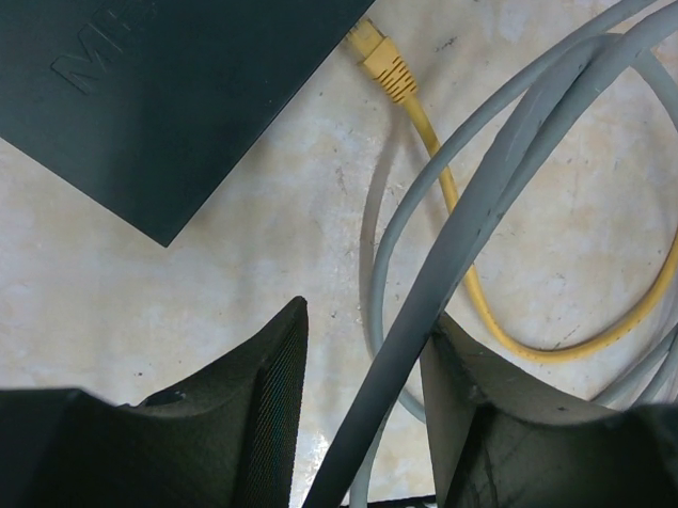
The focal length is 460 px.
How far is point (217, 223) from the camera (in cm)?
17.9
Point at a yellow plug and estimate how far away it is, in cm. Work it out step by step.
Location: (383, 64)
Edges: (368, 73), (396, 48)
Span in the image = sqrt((396 - 368)^2 + (73 - 48)^2) = 38 px
Real span: about 1.3 cm
Depth = focal length * real span / span in the image = 460 * 1.3 / 38 = 15.7 cm
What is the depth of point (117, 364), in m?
0.182
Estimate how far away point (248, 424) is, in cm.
7.1
